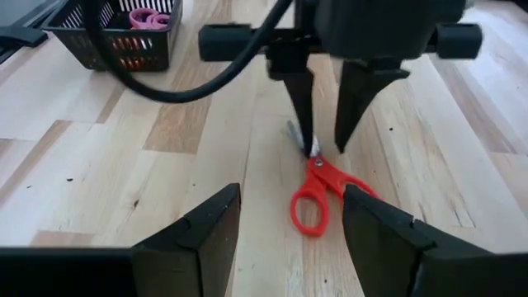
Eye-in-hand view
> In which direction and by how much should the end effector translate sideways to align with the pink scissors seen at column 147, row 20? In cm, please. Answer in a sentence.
I need to move sideways to line up with the pink scissors seen at column 147, row 20, and the move is 16.2cm left.
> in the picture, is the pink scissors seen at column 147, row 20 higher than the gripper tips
Yes.
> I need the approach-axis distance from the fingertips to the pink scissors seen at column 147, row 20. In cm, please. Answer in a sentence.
The remaining forward travel before the fingers are even with the pink scissors seen at column 147, row 20 is 28.5cm.
